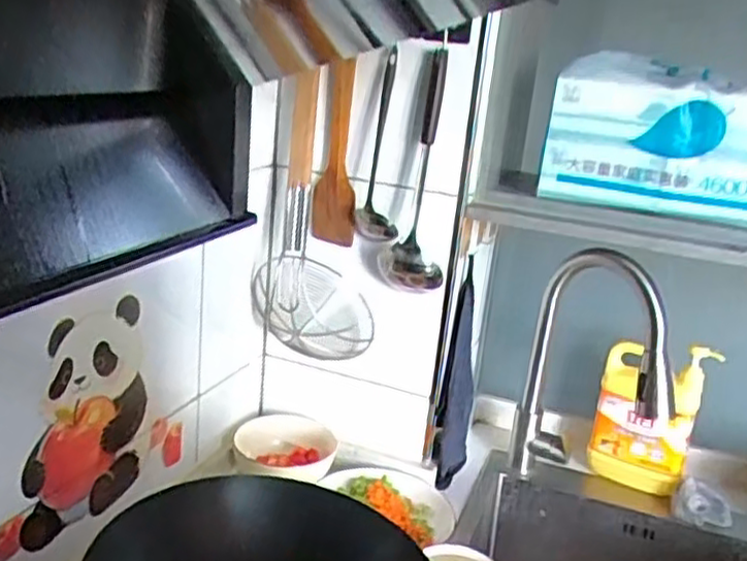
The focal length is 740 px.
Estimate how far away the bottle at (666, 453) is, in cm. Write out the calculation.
Endpoints: (694, 345), (640, 491)
Physical size: about 25.8 cm
Size in pixels = sqrt((694 - 640)^2 + (491 - 345)^2) = 156 px
Distance from the camera = focal length * physical size / size in pixels = 740 * 25.8 / 156 = 122.4 cm
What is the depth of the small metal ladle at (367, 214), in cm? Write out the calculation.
Endpoints: (391, 47), (390, 242)
Physical size: about 27.1 cm
Size in pixels = sqrt((391 - 390)^2 + (242 - 47)^2) = 195 px
Distance from the camera = focal length * physical size / size in pixels = 740 * 27.1 / 195 = 102.8 cm
